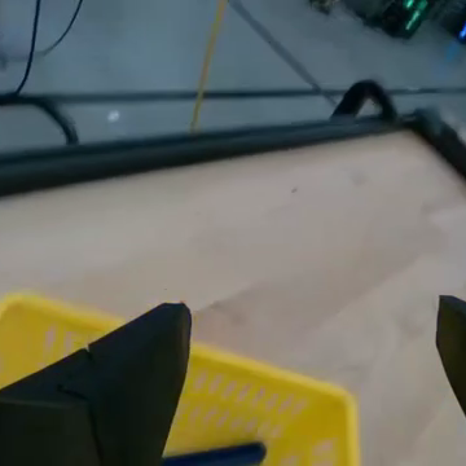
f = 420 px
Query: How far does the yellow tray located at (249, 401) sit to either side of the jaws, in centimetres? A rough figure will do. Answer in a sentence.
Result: Compared with the fingertips, the yellow tray located at (249, 401) sits off to the side by 2 cm to the left.
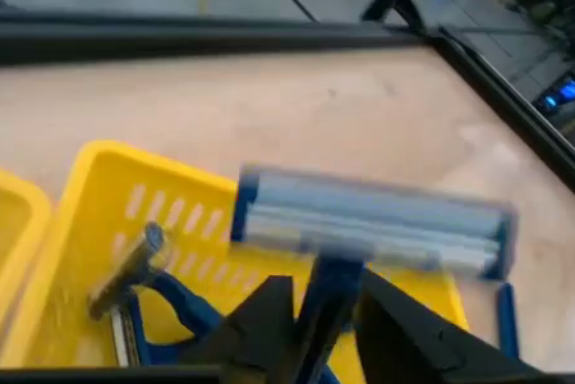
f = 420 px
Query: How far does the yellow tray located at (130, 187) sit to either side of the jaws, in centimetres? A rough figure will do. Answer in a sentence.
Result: Compared with the fingertips, the yellow tray located at (130, 187) sits off to the side by 6 cm to the left.
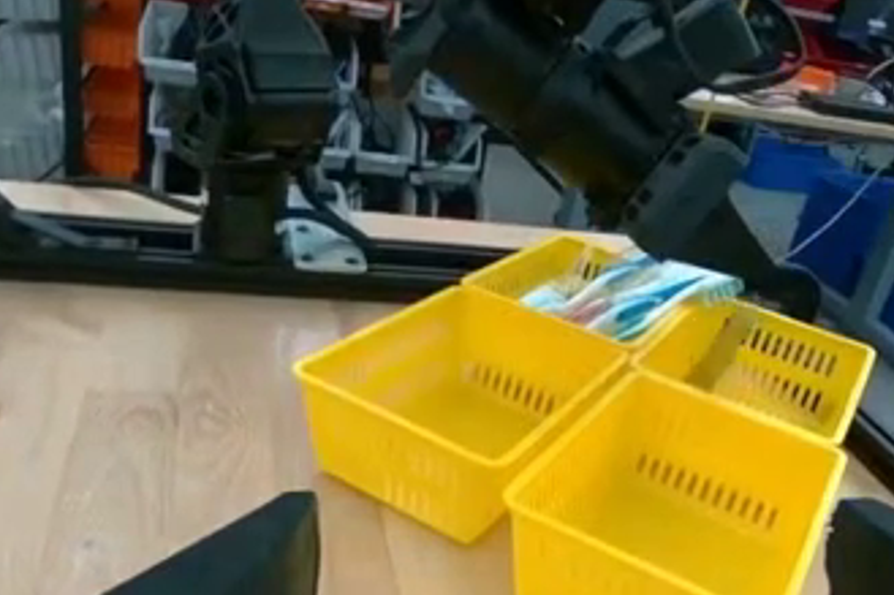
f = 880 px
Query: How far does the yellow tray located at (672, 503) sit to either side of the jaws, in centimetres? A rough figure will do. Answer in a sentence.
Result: Compared with the fingertips, the yellow tray located at (672, 503) sits off to the side by 9 cm to the right.
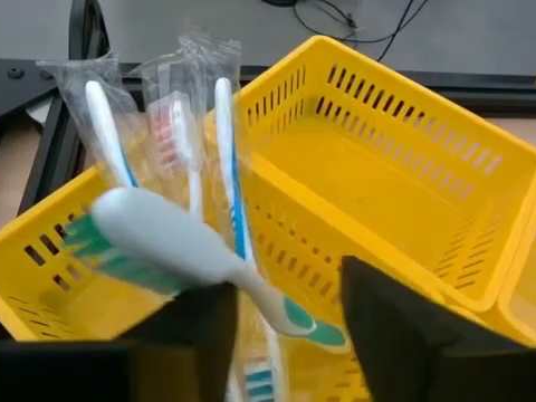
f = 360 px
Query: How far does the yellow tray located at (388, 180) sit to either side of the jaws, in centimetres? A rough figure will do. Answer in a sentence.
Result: Compared with the fingertips, the yellow tray located at (388, 180) sits off to the side by 8 cm to the right.
